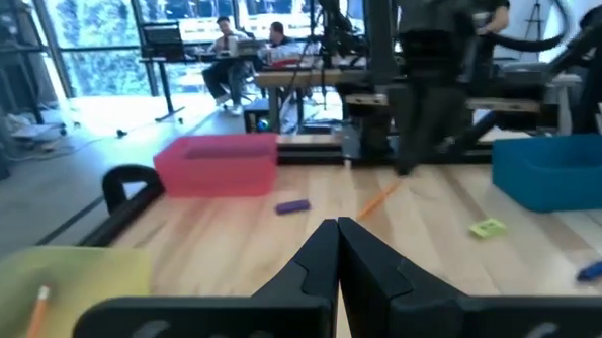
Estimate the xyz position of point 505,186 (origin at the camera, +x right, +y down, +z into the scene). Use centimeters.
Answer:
(30.7, 2.7, 48.5)

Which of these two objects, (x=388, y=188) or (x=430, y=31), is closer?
(x=430, y=31)

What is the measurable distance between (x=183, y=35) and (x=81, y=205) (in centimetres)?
212.3

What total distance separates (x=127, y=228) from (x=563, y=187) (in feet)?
1.90

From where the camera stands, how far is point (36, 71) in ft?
12.32

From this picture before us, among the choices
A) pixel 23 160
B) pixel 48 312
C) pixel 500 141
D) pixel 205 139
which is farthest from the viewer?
pixel 23 160

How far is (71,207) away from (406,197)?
2390 millimetres

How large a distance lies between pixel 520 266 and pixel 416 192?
185 mm

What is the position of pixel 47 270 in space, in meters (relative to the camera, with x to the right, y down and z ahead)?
(-0.243, 0.097, 0.311)

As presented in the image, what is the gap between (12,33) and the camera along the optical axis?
11.210 feet

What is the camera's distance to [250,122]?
2.52m

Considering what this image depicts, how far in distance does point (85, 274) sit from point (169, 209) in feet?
0.58

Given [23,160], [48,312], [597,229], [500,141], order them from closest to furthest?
1. [48,312]
2. [597,229]
3. [500,141]
4. [23,160]

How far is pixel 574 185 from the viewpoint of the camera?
0.41 metres

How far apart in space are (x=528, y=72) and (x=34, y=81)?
4723 millimetres

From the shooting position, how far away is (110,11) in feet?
12.55

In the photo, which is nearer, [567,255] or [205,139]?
[567,255]

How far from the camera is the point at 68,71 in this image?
4083mm

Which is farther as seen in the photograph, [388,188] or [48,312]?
[388,188]

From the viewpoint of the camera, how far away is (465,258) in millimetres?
357

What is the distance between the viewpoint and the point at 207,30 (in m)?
3.48

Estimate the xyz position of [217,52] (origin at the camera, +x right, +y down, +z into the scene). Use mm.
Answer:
(-885, -1231, 3480)

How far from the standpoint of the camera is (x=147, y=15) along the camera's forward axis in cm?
369.5
